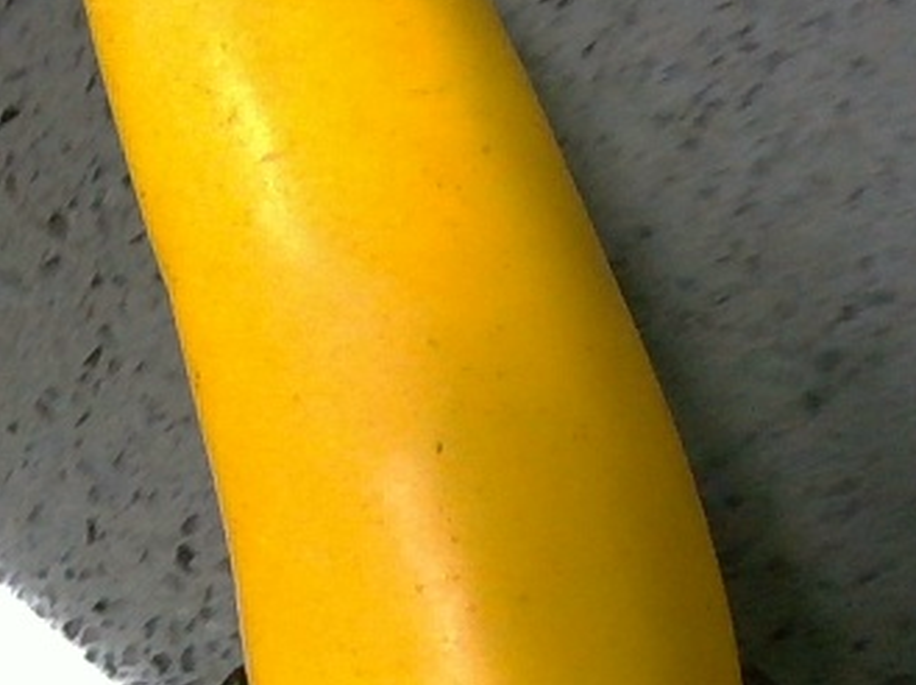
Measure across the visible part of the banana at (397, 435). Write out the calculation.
Actual size ≈ 3.6 cm
Endpoints: (214, 468), (661, 390)
Apparent size = √((661 - 214)² + (468 - 390)²) = 454 px
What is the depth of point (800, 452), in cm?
12.8
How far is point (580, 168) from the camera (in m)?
0.138
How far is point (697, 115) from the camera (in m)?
0.138
